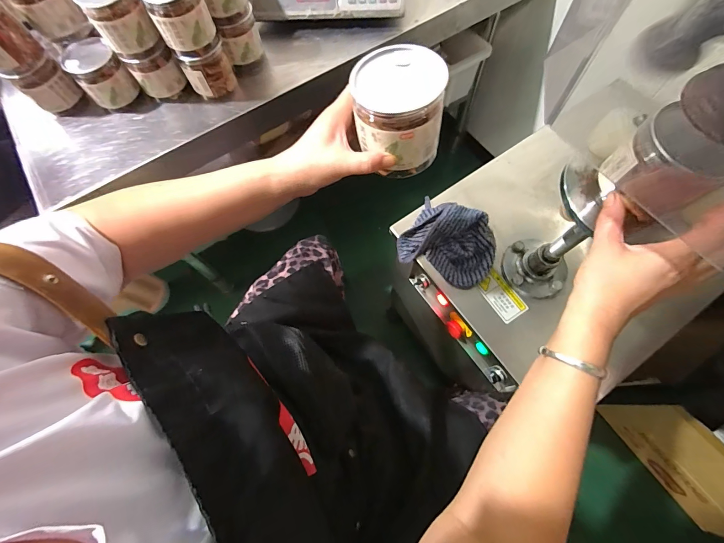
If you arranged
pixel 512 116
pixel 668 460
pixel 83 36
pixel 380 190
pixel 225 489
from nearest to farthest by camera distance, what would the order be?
pixel 225 489 < pixel 83 36 < pixel 668 460 < pixel 512 116 < pixel 380 190

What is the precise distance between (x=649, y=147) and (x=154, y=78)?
727 millimetres

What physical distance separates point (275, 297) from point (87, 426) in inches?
16.72

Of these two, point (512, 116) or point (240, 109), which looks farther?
point (512, 116)

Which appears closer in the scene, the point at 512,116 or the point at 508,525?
the point at 508,525

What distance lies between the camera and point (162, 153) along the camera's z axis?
599mm

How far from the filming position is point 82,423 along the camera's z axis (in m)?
0.201

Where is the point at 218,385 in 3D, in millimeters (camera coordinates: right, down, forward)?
(-124, 98, 292)

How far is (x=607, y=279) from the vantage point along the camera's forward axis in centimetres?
29.6

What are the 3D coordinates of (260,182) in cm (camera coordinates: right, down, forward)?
(-10.3, -9.1, 34.3)

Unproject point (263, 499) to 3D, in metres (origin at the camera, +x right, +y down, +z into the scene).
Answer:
(-0.069, 0.160, 0.235)

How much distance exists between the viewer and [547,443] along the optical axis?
0.877ft

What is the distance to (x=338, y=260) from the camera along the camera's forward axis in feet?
2.461

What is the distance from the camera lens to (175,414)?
24.1 cm

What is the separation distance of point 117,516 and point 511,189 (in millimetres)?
701

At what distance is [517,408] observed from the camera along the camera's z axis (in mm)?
307

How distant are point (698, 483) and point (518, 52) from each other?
4.141 ft

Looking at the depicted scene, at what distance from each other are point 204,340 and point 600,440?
4.419 feet

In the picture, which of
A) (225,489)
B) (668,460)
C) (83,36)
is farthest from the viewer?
(668,460)

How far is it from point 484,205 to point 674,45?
385 mm

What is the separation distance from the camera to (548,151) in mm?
656

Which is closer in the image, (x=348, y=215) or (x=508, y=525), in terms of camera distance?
(x=508, y=525)

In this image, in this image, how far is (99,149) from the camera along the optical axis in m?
0.605
